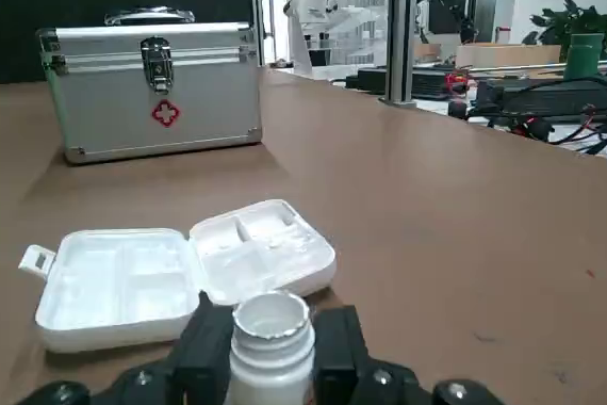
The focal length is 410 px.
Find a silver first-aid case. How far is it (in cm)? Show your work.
Location: (151, 86)
Opposite edges: (53, 97), (257, 84)
Size in pixels = sqrt((257 - 53)^2 + (97 - 84)^2) = 204 px
Physical size ≈ 24.1 cm
Depth = focal length * physical size / size in pixels = 410 * 24.1 / 204 = 48.4 cm
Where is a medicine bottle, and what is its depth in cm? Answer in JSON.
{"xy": [269, 365], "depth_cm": 11.9}
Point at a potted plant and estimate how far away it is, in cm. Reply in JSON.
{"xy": [581, 38], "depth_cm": 82.7}
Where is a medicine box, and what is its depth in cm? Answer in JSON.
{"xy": [183, 273], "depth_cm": 24.6}
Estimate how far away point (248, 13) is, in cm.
172.7
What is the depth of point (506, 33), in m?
4.706
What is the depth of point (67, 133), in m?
0.488
